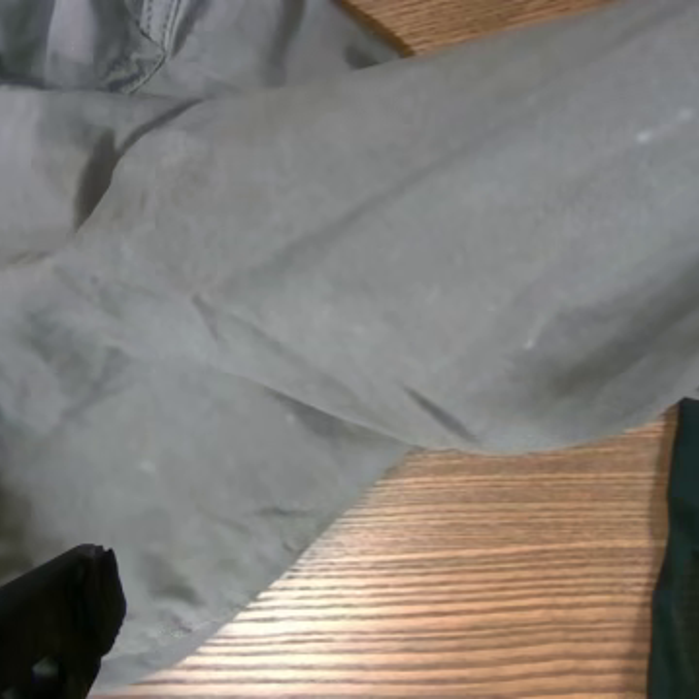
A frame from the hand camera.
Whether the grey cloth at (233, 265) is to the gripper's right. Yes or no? No
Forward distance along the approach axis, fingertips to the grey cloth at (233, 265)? 15.9 centimetres
